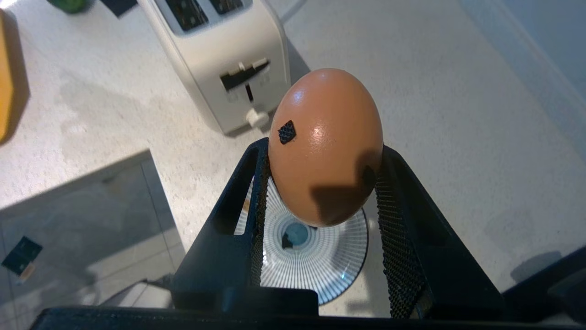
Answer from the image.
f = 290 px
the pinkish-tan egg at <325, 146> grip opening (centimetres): 4
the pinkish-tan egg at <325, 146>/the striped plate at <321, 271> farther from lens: striped plate
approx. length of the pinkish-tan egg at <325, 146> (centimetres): 6
